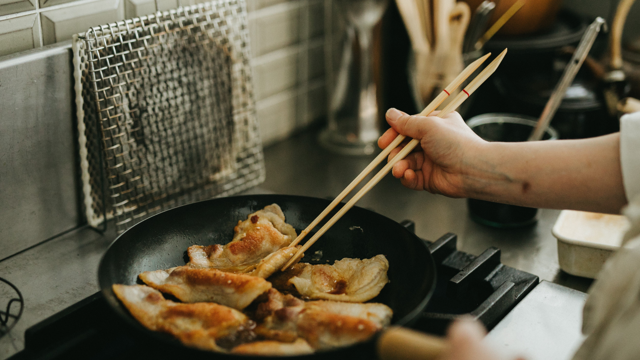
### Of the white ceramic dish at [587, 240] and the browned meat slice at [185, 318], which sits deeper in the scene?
The white ceramic dish.

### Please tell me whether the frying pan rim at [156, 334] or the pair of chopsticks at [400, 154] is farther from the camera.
The pair of chopsticks.

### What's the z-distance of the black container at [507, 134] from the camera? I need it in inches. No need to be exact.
41 inches.

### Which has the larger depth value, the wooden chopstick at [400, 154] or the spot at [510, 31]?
The spot at [510, 31].

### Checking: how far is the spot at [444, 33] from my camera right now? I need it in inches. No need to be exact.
43 inches.

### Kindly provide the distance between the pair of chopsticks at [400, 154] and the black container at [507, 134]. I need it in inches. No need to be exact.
11 inches.

